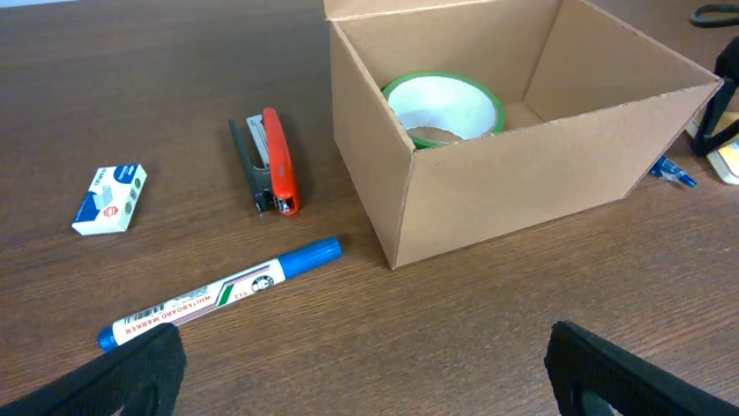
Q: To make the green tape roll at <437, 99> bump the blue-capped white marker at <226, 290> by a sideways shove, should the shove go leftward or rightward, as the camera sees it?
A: leftward
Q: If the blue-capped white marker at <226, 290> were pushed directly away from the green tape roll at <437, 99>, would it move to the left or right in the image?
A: left
